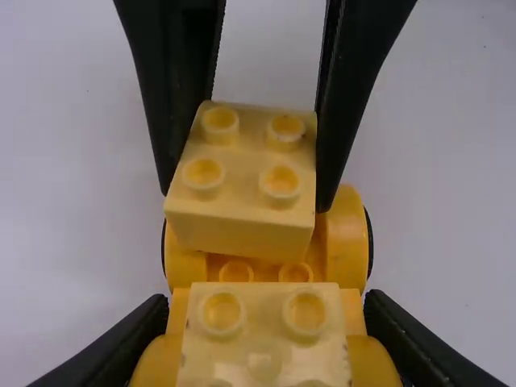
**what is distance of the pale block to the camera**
approx. 6.9 cm

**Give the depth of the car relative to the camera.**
approx. 8.4 cm

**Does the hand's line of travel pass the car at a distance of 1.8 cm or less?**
nope

